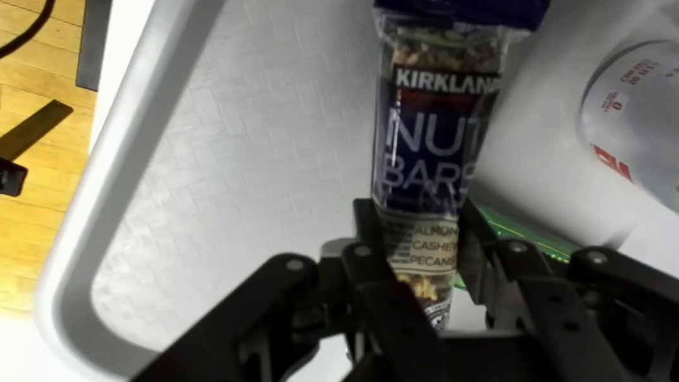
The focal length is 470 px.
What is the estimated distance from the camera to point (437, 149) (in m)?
0.13

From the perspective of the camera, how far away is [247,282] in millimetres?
112

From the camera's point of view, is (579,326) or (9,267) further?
(9,267)

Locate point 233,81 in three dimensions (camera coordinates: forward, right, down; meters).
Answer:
(0.186, -0.043, -0.044)

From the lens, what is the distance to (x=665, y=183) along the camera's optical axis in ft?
0.55

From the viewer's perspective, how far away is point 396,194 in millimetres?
143

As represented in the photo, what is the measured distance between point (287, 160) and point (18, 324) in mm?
1513

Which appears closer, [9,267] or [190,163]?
[190,163]

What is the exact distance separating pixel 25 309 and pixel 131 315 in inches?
54.04

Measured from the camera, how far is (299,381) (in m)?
0.28

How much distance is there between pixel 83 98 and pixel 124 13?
1.04m

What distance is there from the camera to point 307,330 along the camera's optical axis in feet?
0.39

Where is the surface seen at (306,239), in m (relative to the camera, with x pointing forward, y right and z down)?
(0.229, -0.016, 0.024)

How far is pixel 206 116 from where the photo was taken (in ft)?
0.63

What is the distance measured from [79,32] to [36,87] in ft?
0.55

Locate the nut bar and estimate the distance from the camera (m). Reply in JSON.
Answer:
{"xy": [433, 139], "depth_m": 0.132}

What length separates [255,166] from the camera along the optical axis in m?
0.21

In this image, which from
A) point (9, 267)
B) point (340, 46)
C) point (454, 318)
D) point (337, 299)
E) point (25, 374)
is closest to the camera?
point (337, 299)
